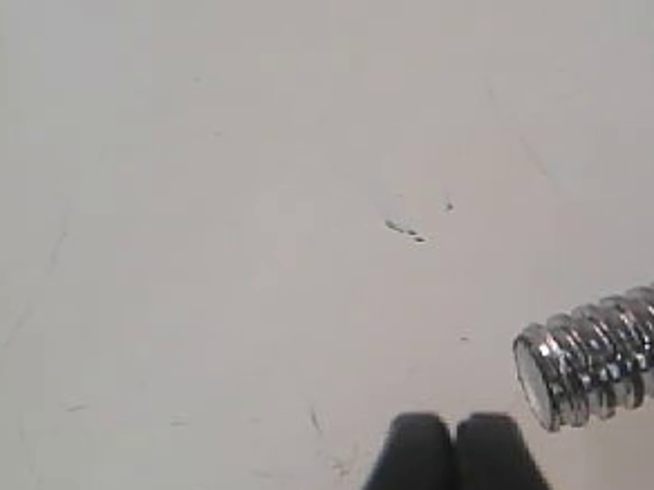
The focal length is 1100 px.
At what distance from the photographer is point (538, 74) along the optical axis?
1.189 ft

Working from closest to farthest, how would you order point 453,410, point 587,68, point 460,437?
point 460,437
point 453,410
point 587,68

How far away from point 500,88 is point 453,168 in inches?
1.64

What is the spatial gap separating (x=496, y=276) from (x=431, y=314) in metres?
0.022

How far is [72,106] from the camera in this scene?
0.382 m

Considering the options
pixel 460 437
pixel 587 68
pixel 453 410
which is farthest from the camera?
pixel 587 68

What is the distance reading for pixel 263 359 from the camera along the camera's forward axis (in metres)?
0.298

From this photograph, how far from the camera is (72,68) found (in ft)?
1.302

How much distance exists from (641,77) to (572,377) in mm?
173

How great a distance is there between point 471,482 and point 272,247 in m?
0.229

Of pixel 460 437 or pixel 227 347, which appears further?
pixel 227 347

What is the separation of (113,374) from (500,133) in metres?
0.138

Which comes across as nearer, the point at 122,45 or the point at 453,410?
the point at 453,410

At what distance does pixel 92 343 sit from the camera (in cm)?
31.1

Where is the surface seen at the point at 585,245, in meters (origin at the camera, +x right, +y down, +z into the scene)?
(0.073, 0.000, 0.308)

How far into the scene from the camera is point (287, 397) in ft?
0.948

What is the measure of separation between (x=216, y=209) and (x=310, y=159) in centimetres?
3.4

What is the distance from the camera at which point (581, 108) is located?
0.348 m

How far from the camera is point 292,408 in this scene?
287 mm

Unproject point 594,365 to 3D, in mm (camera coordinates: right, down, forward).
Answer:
(53, 24, 214)

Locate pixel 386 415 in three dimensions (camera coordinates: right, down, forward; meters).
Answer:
(0.015, 0.043, 0.281)

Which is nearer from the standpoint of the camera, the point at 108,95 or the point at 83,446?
the point at 83,446

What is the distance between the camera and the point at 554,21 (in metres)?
0.383
